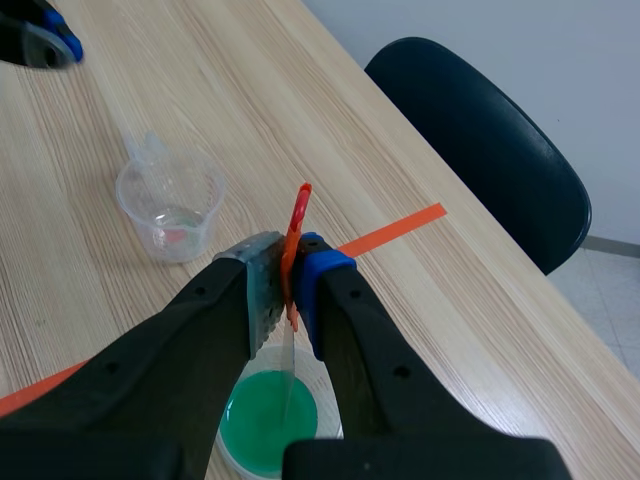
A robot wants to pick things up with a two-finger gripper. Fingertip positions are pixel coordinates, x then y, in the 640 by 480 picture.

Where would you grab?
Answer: [[113, 176], [171, 195]]

